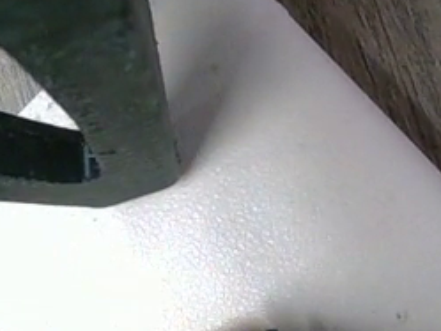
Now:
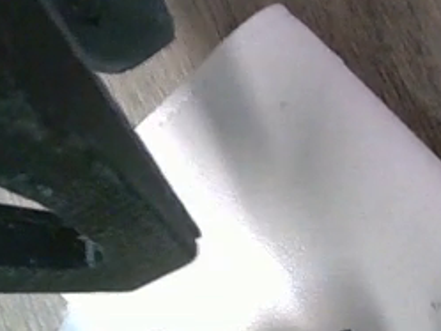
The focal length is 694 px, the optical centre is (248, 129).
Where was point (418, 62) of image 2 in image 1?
[406, 6]
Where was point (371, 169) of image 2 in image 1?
[339, 130]
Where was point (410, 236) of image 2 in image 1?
[380, 218]
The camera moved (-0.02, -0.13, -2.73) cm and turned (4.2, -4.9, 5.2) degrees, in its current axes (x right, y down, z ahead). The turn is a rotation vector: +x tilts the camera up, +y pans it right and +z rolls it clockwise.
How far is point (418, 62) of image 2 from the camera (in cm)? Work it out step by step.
Match in image 1: (406, 6)
Lens distortion: small
With the camera's turn undone = (406, 6) rotated by (-4.2, 4.9, -5.2) degrees = (458, 39)
Disparity in x = 458 - 418 = 40 px
Pixels from centre = 458 - 248 = 210 px
Depth = (focal length * move right - pixels from centre * move ahead) / disparity = (694 * (-0.02) - 210 * (-2.73)) / 40 = (-13.88 - (-573.3)) / 40 = 559.42 / 40 = 14.0 cm
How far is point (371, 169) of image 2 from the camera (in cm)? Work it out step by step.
Match in image 1: (339, 130)
Lens distortion: small
With the camera's turn undone = (339, 130) rotated by (-4.2, 4.9, -5.2) degrees = (402, 170)
Disparity in x = 402 - 371 = 31 px
Pixels from centre = 402 - 248 = 154 px
Depth = (focal length * move right - pixels from centre * move ahead) / disparity = (694 * (-0.02) - 154 * (-2.73)) / 31 = (-13.88 - (-420.42)) / 31 = 406.54 / 31 = 13.1 cm
